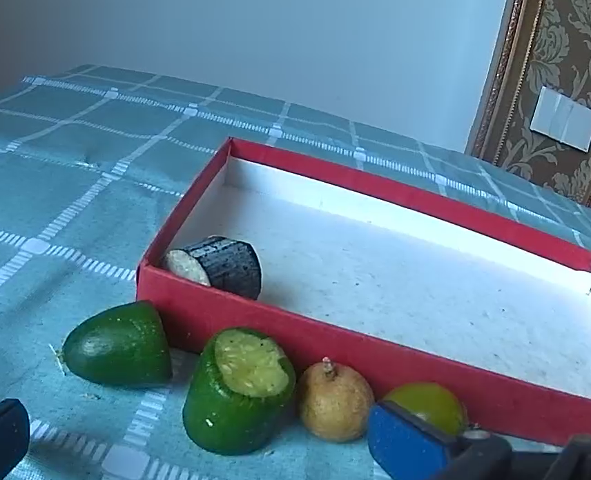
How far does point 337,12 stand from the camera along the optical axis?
0.82 metres

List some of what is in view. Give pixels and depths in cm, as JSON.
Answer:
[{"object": "green tomato", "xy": [429, 403], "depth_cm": 16.8}, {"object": "brown fruit", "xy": [335, 401], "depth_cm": 17.1}]

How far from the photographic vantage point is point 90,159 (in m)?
0.35

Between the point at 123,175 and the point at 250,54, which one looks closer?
the point at 123,175

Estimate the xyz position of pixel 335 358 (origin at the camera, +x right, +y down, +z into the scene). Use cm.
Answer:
(1.5, 4.3, 18.8)

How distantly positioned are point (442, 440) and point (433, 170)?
503 mm

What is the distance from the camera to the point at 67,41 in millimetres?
756

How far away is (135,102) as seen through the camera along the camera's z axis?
51.6 cm

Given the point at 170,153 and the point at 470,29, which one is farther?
the point at 470,29

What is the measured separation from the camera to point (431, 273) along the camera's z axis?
0.32 metres

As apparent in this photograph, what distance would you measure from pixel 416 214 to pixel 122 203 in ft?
0.66

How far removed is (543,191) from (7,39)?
0.87 meters

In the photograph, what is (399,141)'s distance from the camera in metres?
0.65

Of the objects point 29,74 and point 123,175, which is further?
point 29,74

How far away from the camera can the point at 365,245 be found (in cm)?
33.1

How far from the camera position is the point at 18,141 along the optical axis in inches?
13.80

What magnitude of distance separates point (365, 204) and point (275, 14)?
57.1 cm

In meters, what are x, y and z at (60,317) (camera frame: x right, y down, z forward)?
(-0.098, 0.032, 0.198)
